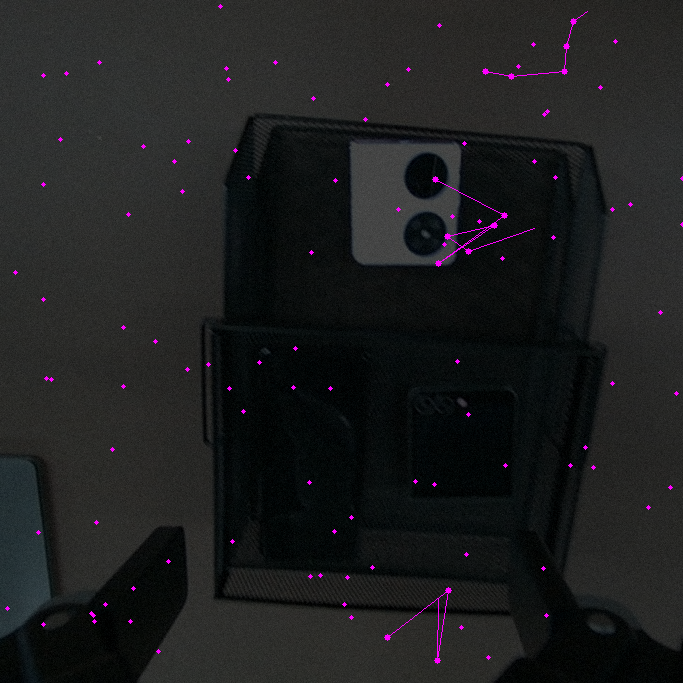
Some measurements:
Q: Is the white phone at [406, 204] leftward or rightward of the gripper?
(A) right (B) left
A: A
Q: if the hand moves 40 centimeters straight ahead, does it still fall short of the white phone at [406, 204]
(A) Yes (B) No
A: B
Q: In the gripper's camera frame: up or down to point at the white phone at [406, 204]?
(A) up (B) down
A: A
